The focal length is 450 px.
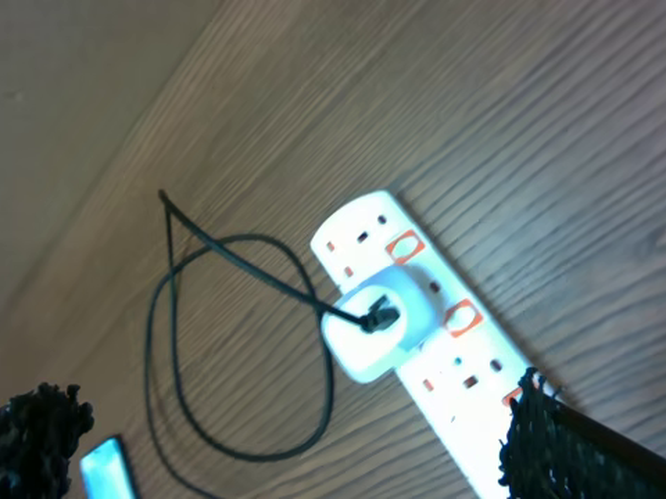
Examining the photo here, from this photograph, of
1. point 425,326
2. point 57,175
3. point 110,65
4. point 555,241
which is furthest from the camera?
point 57,175

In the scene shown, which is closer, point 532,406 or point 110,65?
point 532,406

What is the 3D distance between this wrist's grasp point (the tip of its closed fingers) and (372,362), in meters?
0.167

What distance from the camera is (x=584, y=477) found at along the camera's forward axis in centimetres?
7.6

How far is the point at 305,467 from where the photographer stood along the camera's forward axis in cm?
34.0

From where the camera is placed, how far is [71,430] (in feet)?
0.289

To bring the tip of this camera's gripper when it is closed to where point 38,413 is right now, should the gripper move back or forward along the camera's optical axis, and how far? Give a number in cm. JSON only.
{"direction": "back", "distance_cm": 1.8}

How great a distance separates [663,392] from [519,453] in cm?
19.5

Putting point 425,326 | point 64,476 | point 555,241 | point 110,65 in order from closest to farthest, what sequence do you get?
1. point 64,476
2. point 425,326
3. point 555,241
4. point 110,65

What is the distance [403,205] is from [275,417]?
194mm

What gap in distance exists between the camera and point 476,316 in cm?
26.6

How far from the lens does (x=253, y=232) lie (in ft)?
1.247

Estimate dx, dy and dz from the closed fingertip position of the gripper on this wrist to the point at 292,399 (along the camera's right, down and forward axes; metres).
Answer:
(-0.024, 0.083, 0.256)

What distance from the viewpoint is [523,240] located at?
27.6 centimetres

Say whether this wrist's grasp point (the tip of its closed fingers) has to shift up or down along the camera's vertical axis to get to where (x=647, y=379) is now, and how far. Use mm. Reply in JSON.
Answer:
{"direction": "down", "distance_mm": 32}

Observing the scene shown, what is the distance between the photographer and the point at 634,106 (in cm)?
25.3

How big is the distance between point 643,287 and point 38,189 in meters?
0.547

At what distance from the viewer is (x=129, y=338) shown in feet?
1.497

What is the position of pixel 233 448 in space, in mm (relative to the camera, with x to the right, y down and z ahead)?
(-84, 169, 376)

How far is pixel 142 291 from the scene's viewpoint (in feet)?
1.477

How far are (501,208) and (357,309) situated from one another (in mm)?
109

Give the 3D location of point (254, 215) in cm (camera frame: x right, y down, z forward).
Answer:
(-6.7, -2.9, 38.0)

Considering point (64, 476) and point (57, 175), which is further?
point (57, 175)

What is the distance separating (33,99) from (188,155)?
5.83 inches

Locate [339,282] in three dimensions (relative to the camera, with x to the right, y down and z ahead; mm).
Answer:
(4, 22, 307)

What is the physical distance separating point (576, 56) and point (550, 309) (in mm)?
146
